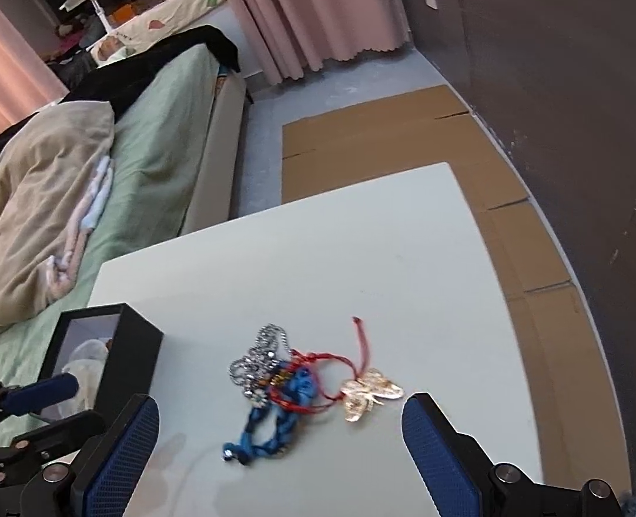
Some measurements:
Q1. what depth is the spot at pixel x=19, y=72 at
[a] 1.23 meters [b] 2.50 meters
A1. [a]

Q2. is the spot at pixel x=6, y=462 closer than 0.2 meters to the camera
[a] Yes [b] No
A2. [a]

Q3. is the spot at pixel x=526, y=467 more distant from the lens than the spot at pixel x=160, y=224
[a] Yes [b] No
A3. [b]

Q4. camera to the spot at pixel x=274, y=467 distance pls
[a] 0.02 meters [b] 0.10 meters [c] 0.21 meters [d] 0.04 meters
A4. [c]

Q5. Looking at this photo, is the spot at pixel x=408, y=106 or the spot at pixel x=251, y=350 farther from where the picture was taken?
[a] the spot at pixel x=408, y=106 [b] the spot at pixel x=251, y=350
A5. [a]

Q6. Estimate how far the spot at pixel x=19, y=72 lies from the spot at pixel x=274, y=467 in the physical scene.
[a] 3.35 meters [b] 2.16 meters
A6. [b]

